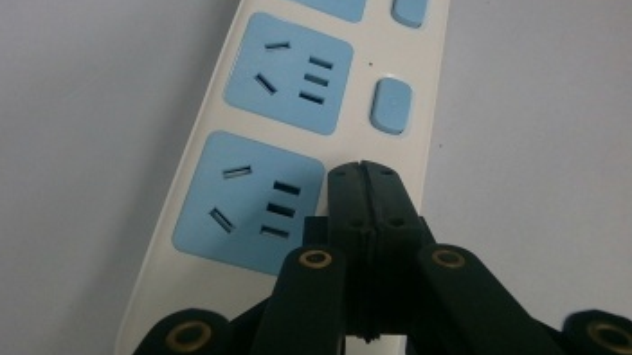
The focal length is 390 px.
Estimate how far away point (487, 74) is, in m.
0.176
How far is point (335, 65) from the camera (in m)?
0.123
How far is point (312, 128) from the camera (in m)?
0.116
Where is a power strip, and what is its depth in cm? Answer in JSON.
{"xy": [319, 101], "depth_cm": 11.9}
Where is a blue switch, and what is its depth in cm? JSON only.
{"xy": [391, 105], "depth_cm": 12.3}
